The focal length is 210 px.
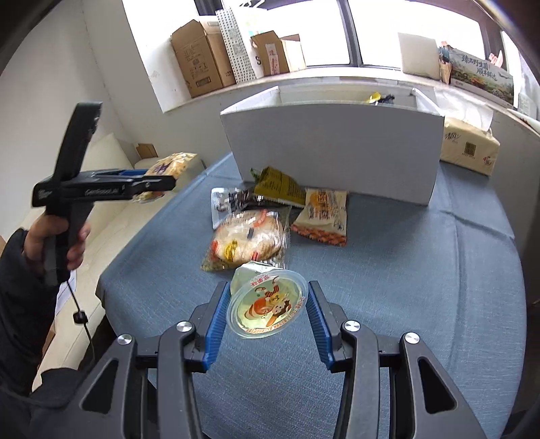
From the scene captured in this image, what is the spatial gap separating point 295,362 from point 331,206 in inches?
6.37

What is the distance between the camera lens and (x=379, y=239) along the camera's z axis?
19.5 centimetres

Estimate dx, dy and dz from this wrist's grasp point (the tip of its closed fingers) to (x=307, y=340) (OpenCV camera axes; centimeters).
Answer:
(3.2, 4.9, 1.9)

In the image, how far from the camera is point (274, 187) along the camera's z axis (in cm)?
24.1

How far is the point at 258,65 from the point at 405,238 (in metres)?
0.899

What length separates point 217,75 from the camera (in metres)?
0.680

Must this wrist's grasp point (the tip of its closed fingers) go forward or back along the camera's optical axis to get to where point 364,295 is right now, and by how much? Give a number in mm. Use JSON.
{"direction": "forward", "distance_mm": 31}

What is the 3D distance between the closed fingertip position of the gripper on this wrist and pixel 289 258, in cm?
8.3

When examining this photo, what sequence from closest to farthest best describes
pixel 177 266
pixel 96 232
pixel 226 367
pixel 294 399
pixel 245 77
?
pixel 294 399 < pixel 226 367 < pixel 177 266 < pixel 245 77 < pixel 96 232

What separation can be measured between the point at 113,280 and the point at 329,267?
30.1 cm

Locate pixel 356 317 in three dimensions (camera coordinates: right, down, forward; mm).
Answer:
(74, 68, 150)

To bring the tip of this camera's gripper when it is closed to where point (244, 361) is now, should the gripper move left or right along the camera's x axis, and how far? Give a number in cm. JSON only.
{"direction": "left", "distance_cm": 1.9}

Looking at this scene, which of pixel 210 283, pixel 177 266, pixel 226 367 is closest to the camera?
pixel 226 367

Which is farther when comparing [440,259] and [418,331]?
[440,259]

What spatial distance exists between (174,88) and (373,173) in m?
0.985

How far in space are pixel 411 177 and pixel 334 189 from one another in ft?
0.348

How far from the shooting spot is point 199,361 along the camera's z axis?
60mm

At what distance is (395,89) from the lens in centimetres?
25.5

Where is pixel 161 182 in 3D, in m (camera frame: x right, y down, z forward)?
(-0.116, -0.057, 0.204)

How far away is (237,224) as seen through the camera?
231mm

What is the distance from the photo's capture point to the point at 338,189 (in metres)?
0.262

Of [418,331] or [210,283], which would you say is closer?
[418,331]

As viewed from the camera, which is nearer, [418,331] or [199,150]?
[418,331]

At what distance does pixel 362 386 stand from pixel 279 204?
0.219m

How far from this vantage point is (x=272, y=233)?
214 mm

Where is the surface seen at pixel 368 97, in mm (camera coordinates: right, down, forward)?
(193, -257, 295)

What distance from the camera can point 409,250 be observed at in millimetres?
175
